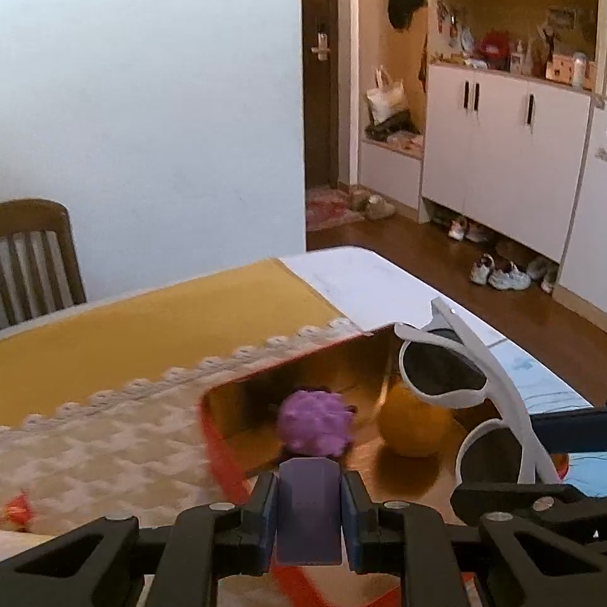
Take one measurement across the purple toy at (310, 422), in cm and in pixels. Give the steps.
Physical size ~ 5.0 cm
Edges: (277, 421), (351, 425)
Size in the image = sqrt((351 - 277)**2 + (425 - 421)**2) = 74 px
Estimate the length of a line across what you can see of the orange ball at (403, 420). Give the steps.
Physical size ~ 4.7 cm
Edges: (381, 407), (441, 442)
Size in the image = sqrt((441 - 381)**2 + (442 - 407)**2) = 69 px
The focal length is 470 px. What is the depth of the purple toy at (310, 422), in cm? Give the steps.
Depth = focal length * physical size / size in the image = 470 * 5.0 / 74 = 31.8 cm
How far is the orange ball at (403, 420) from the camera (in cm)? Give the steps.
Depth = focal length * physical size / size in the image = 470 * 4.7 / 69 = 32.0 cm
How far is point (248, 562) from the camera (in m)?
0.103
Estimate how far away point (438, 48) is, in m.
1.998
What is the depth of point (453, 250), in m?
2.349
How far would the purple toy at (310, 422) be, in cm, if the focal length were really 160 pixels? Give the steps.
Depth = focal length * physical size / size in the image = 160 * 5.0 / 74 = 10.8 cm
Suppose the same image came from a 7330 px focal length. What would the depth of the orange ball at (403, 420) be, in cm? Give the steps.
Depth = focal length * physical size / size in the image = 7330 * 4.7 / 69 = 499.3 cm
